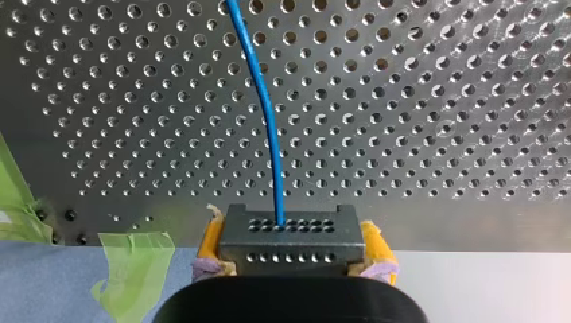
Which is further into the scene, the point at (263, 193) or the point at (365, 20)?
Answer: The point at (263, 193).
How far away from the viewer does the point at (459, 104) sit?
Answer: 287 millimetres.
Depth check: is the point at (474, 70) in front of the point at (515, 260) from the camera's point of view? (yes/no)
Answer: Yes.
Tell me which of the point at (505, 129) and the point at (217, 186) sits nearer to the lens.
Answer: The point at (505, 129).
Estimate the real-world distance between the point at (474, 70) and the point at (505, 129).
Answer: 56 millimetres.
